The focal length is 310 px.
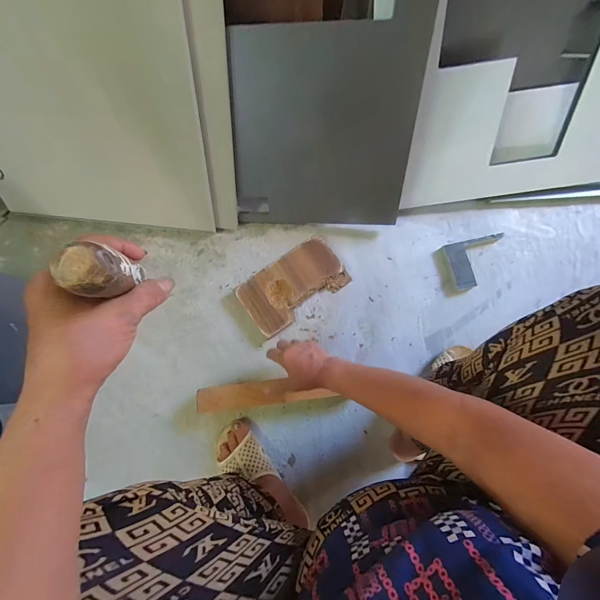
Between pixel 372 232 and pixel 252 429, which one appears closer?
pixel 252 429

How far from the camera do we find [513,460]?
22.3 cm

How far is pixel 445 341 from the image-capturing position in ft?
2.038

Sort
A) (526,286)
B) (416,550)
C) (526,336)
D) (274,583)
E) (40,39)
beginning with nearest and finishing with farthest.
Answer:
(416,550) → (274,583) → (526,336) → (40,39) → (526,286)

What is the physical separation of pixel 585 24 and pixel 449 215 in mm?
352

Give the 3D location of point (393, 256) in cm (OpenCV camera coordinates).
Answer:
(20.3, -9.4, 66.7)

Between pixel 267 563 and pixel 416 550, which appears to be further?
pixel 267 563

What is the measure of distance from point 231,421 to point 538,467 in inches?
19.46

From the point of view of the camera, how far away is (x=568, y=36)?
0.530m

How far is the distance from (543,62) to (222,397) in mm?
867

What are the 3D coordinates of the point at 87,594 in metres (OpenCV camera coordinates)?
(-0.146, 0.203, 0.210)

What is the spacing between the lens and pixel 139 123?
0.593m

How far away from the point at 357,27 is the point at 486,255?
51.4 centimetres

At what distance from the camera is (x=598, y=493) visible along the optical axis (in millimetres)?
179

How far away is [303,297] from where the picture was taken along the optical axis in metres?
0.640

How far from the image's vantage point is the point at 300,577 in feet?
0.957

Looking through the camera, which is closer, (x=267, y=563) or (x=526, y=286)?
(x=267, y=563)

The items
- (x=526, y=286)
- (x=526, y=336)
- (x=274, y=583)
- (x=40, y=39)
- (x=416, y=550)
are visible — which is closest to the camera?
(x=416, y=550)

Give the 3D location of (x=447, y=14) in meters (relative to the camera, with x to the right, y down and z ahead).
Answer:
(0.228, -0.441, 0.472)

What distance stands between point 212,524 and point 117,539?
3.17 inches

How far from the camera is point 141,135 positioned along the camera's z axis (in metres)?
0.603

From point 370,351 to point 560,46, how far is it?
0.644m

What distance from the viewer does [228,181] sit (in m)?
0.617
